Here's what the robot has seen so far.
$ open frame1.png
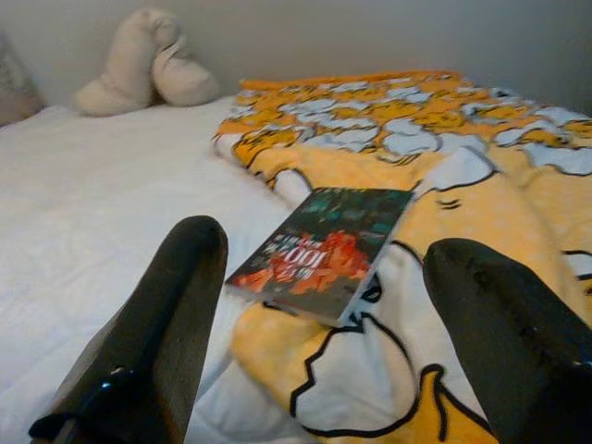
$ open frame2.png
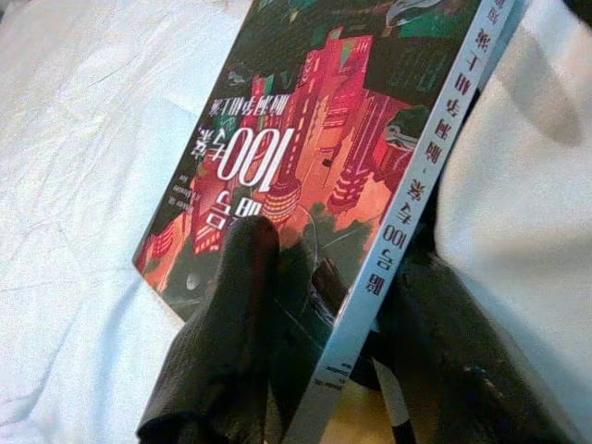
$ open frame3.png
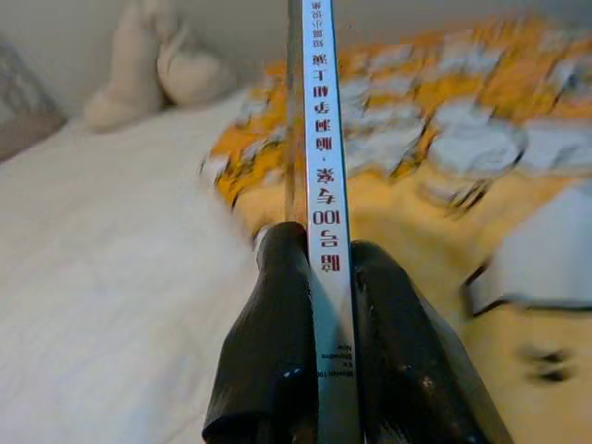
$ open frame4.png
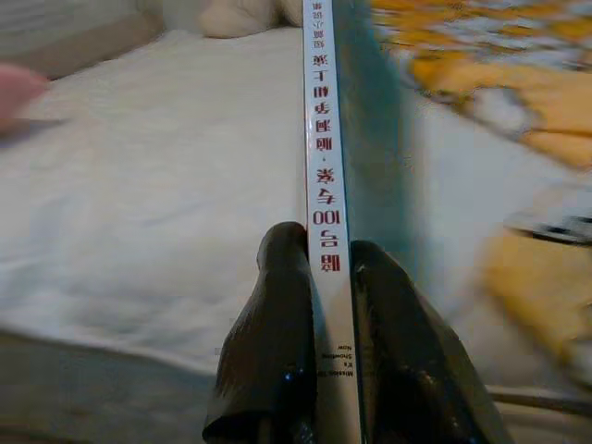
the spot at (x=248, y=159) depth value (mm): 460
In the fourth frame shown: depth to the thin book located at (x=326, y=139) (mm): 95
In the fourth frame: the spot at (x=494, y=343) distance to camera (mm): 259
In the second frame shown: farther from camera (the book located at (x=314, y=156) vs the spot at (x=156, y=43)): spot at (x=156, y=43)
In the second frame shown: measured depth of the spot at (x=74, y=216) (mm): 248
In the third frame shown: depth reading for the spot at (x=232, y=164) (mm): 529
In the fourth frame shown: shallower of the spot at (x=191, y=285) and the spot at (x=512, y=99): spot at (x=191, y=285)
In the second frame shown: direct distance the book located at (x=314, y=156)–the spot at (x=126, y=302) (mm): 124
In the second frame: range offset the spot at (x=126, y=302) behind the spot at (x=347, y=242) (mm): 92
